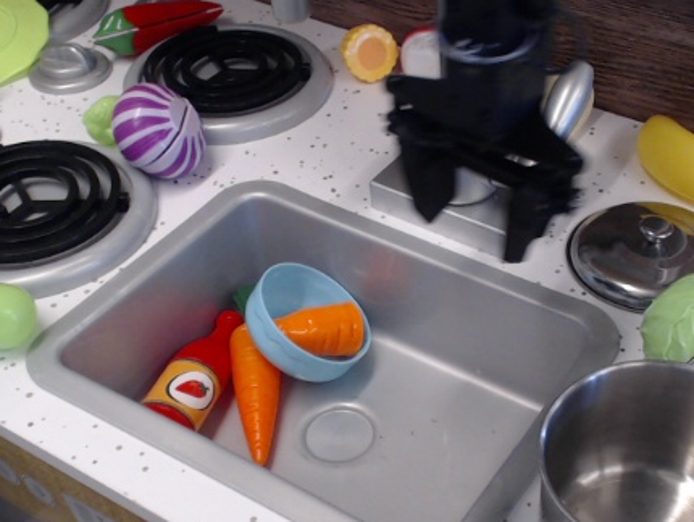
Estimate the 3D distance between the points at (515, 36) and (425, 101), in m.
0.064
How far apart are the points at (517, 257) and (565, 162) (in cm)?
6.1
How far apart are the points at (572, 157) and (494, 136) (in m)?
0.034
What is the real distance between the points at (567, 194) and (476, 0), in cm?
9.4
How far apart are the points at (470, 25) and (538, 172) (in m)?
0.073
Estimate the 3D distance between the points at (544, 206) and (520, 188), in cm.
1.6
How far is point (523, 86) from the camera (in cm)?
41.5
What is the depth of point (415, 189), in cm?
46.6
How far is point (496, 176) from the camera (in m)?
0.441
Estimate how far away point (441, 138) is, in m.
0.447
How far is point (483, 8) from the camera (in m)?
0.372
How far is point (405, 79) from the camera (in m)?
0.444
